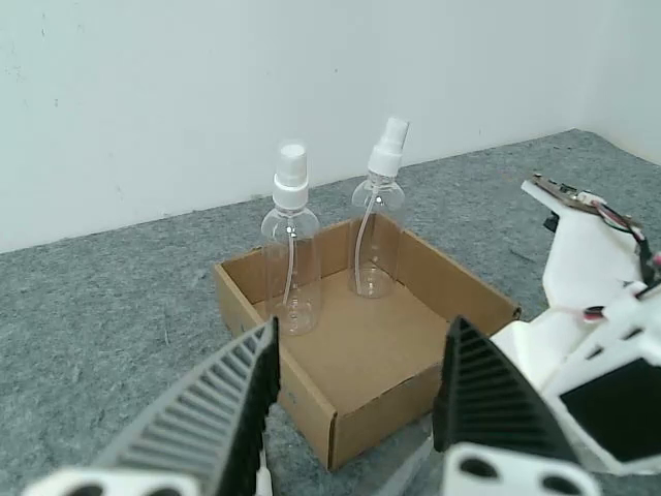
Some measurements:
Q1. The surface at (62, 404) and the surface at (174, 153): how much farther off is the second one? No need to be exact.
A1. Roughly 15 cm.

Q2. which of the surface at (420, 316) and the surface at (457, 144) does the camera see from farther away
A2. The surface at (457, 144).

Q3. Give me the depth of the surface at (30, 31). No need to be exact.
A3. Roughly 35 cm.

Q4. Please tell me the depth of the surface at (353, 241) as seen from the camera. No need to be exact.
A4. Roughly 37 cm.

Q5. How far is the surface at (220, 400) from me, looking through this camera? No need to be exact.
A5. Roughly 9 cm.

